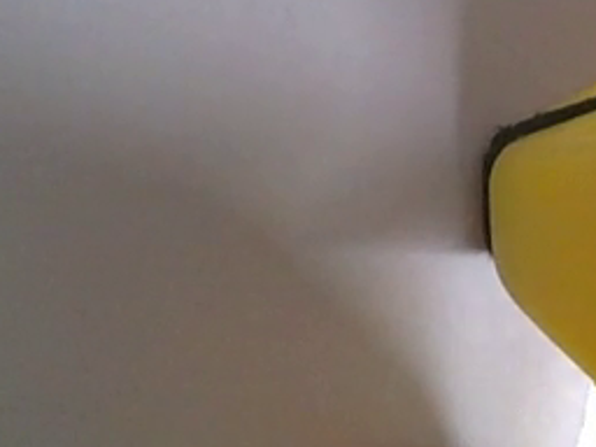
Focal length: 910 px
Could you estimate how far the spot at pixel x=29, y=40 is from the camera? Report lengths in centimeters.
7.2
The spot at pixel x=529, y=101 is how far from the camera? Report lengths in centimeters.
9.1
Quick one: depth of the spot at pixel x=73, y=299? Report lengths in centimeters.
7.9
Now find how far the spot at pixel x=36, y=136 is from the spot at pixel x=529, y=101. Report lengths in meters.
0.047
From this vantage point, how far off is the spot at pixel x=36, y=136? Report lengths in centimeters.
7.4
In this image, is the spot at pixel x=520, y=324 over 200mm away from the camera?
No.
